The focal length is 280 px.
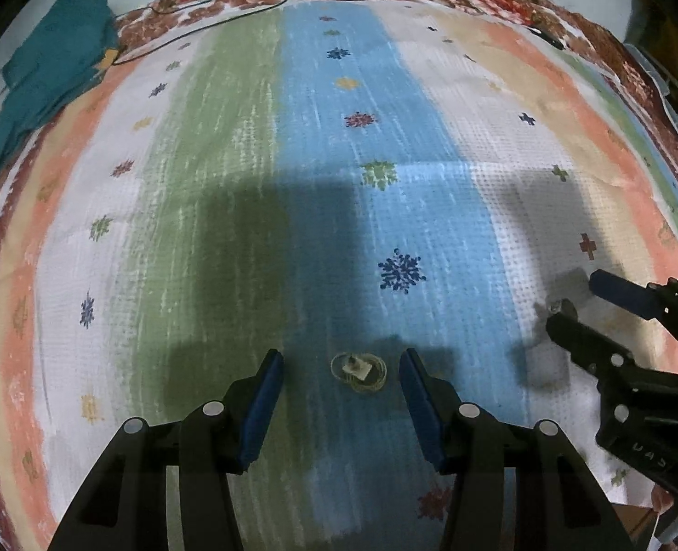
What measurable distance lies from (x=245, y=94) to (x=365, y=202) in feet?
0.487

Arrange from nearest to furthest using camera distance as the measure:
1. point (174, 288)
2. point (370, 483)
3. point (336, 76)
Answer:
point (370, 483), point (174, 288), point (336, 76)

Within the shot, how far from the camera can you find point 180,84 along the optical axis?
0.203 m

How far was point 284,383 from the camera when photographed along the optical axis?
0.116 meters

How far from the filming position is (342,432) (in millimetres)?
108

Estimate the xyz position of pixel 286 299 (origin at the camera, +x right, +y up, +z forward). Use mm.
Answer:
(-25, -11, 130)

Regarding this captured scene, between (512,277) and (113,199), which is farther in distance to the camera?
(113,199)

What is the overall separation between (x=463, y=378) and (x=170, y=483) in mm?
154

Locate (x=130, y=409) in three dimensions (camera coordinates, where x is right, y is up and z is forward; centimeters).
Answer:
(-10.9, -6.8, 10.4)

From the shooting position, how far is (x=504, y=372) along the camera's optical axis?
0.116 m

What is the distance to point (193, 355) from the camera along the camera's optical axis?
11.8 centimetres

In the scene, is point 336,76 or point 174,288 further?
point 336,76

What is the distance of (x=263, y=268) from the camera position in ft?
0.446

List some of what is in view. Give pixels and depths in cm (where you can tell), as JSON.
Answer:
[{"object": "silver ring", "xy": [561, 306]}, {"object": "striped cloth", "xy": [226, 177], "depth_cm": 15.6}, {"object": "pale stone", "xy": [358, 372], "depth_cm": 11.8}, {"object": "teal cloth", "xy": [47, 71]}]

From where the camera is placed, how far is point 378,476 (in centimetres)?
10.1

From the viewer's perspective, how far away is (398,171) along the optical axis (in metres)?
0.155

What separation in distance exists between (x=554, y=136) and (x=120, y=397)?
36.4 centimetres
